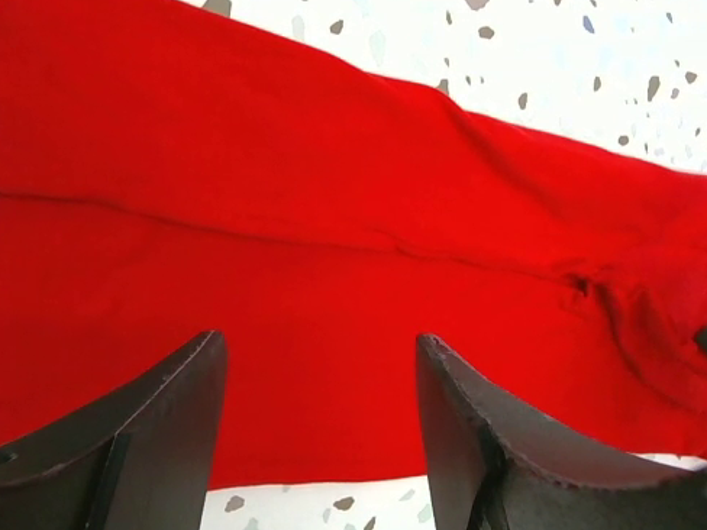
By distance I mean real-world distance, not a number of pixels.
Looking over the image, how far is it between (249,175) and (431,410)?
0.607 ft

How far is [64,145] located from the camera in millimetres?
232

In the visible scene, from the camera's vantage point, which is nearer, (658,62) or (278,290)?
(278,290)

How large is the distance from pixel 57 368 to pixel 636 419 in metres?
0.428

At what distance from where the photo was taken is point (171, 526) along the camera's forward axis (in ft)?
0.332

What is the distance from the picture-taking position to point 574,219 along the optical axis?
403 mm

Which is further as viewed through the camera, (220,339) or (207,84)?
(207,84)

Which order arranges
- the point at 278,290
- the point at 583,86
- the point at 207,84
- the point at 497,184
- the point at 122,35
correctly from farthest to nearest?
the point at 583,86
the point at 497,184
the point at 278,290
the point at 207,84
the point at 122,35

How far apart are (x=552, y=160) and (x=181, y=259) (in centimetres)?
25.2

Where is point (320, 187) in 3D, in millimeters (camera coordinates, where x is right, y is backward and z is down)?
(-17, -298, -41)

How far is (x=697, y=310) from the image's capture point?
1.591 ft

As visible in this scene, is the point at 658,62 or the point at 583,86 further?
the point at 658,62

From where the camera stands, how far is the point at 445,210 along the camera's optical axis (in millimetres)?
342

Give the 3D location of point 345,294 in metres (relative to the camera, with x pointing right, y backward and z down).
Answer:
(-0.005, -0.311, 0.016)

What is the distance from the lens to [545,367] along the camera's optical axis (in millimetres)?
399

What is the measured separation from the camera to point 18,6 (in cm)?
21.8

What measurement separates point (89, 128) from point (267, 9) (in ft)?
0.349

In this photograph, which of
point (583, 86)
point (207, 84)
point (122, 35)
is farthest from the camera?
point (583, 86)

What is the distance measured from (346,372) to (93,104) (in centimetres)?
18.4

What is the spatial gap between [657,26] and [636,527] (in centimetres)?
51.1

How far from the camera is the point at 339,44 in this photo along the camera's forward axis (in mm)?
300

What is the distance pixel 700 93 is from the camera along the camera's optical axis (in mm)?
492

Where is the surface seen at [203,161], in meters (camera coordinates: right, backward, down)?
(-0.071, -0.264, -0.049)
